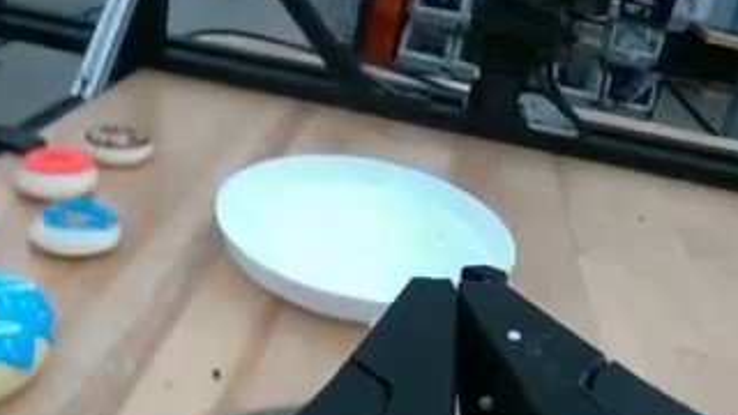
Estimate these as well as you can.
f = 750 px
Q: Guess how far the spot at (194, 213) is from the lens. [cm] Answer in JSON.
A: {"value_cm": 49}
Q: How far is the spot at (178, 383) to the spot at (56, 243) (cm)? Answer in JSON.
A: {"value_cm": 13}
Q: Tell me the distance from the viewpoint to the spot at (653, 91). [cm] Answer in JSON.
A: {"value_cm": 220}
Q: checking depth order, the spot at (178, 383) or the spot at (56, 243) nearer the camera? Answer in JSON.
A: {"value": "spot at (178, 383)"}
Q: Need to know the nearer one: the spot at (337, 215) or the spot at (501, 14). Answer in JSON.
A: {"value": "spot at (337, 215)"}
